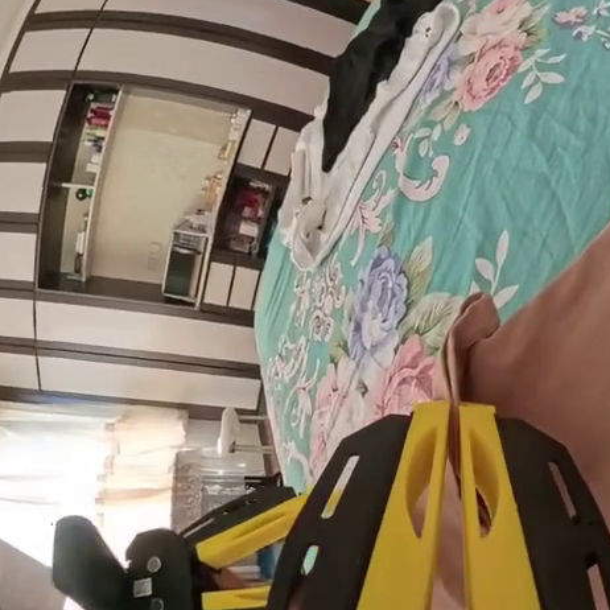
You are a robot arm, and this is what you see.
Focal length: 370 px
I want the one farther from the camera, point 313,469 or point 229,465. point 229,465
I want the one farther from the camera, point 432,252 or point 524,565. point 432,252
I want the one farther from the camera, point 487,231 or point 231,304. point 231,304
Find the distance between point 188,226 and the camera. 3770 millimeters
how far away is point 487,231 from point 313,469 357 millimeters
